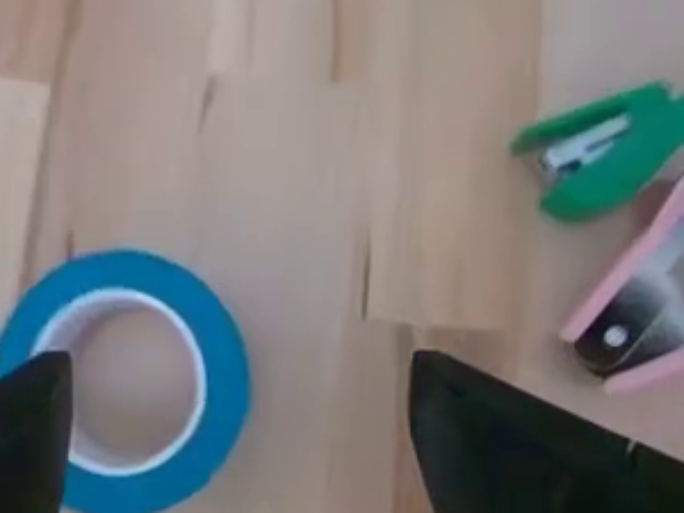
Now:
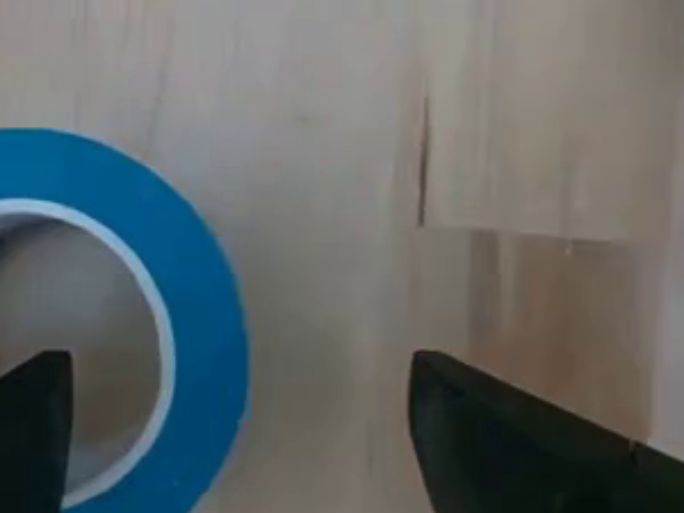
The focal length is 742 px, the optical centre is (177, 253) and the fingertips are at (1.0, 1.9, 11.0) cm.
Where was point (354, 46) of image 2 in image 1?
[324, 205]
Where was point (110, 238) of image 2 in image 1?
[168, 311]
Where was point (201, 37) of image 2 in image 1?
[230, 197]
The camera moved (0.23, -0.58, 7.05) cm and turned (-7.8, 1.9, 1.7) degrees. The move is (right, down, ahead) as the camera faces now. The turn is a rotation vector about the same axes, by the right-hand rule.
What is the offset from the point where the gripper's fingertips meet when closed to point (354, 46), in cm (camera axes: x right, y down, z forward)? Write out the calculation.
Match in image 1: (324, 205)
Lens distortion: small
Without the rotation = (324, 205) rotated by (7.8, -1.9, -1.7) degrees = (298, 99)
Parallax in x = 298 − 354 = -56 px
Pixels from centre = 298 − 177 = 121 px
Depth = (focal length × move right − pixels from centre × move ahead) / parallax = (742 × 0.23 − 121 × 7.05) / (-56) = (170.66 − 853.05) / (-56) = -682.39 / (-56) = 12.2 cm
Right of the camera = (x − centre x) × depth / focal length = (354 − 177) × 12.2 / 742 = 2.9 cm
Down from the camera = (y − centre y) × depth / focal length = (46 − 253) × 12.2 / 742 = -3.4 cm
Offset = (right, down, depth) − fingertips = (2.9, -3.4, 12.2) − (1.0, 1.9, 11.0) = (1.9, -5.3, 1.2) cm
Between the fingers? no
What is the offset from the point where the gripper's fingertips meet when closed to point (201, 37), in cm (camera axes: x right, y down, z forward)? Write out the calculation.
Match in image 1: (230, 197)
Lens distortion: small
Without the rotation = (230, 197) rotated by (7.8, -1.9, -1.7) degrees = (203, 93)
Parallax in y = 93 − 37 = 56 px
Pixels from centre = 93 − 253 = -160 px
Depth = (focal length × move down − pixels from centre × move ahead) / parallax = (742 × (-0.58) − (-160) × 7.05) / 56 = (-430.36 − (-1128)) / 56 = 697.64 / 56 = 12.5 cm
Right of the camera = (x − centre x) × depth / focal length = (201 − 177) × 12.5 / 742 = 0.4 cm
Down from the camera = (y − centre y) × depth / focal length = (37 − 253) × 12.5 / 742 = -3.6 cm
Offset = (right, down, depth) − fingertips = (0.4, -3.6, 12.5) − (1.0, 1.9, 11.0) = (-0.6, -5.5, 1.5) cm
Between the fingers? no
